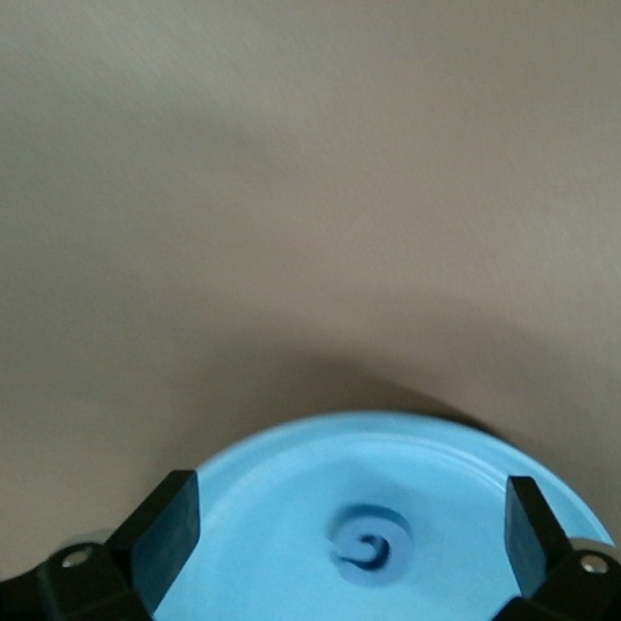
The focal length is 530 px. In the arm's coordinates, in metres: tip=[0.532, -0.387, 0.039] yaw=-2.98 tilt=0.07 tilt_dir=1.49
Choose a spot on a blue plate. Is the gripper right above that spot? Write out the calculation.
Blue plate: at (369, 513)
Spot straight below the gripper: (360, 451)
Error right in the image ≈ 0.003 m
Error up in the image ≈ -0.027 m
Image right, in the arm's axes = (cos(yaw), sin(yaw)) = (cos(-2.98), sin(-2.98)) = (-0.987, -0.161)
Image up, in the arm's axes = (-sin(yaw), cos(yaw)) = (0.161, -0.987)
Move = error right · image right + error up · image up = 0.003 · (-0.987, -0.161) + (-0.027) · (0.161, -0.987) = (-0.007, 0.026) m
Target = tip + move = (0.532, -0.387) + (-0.007, 0.026) = (0.525, -0.361) m
Length of the move = √((-0.007)² + 0.026²) = 0.027 m
Lined up (within 0.02 m)? 0.027 ≥ 0.02, so no
